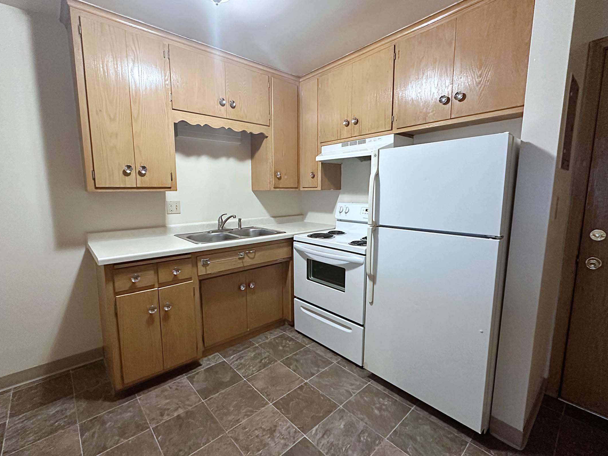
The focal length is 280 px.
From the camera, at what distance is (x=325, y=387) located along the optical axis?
1.84m

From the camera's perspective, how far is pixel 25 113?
170cm

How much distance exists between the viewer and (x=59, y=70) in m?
1.78

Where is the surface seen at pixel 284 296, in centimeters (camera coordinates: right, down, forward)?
(-19, 62, 257)

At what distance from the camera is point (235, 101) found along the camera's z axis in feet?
7.57

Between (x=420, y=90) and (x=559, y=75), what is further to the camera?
(x=420, y=90)

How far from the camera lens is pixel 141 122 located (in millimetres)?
1855

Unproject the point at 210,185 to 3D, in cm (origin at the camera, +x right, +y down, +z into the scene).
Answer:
(-86, -38, 254)

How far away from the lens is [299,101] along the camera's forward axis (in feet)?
9.09

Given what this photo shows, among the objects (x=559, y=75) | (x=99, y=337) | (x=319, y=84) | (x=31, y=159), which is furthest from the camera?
(x=319, y=84)

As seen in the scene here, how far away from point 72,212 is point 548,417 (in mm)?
3210

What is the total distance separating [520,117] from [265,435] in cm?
230

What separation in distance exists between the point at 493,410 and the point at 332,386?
87 centimetres

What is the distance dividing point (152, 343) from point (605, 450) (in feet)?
8.10

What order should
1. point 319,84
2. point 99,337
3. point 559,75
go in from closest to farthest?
point 559,75 → point 99,337 → point 319,84

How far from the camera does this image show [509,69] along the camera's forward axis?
5.12 ft

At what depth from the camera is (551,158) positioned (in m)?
1.29

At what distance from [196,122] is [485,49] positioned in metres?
1.90

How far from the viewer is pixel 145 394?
1737 millimetres

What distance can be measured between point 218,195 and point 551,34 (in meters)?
2.36

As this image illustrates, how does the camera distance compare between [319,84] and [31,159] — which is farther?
[319,84]

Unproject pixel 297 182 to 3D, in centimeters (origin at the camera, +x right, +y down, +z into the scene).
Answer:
(-7, -46, 286)

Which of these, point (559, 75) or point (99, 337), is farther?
point (99, 337)
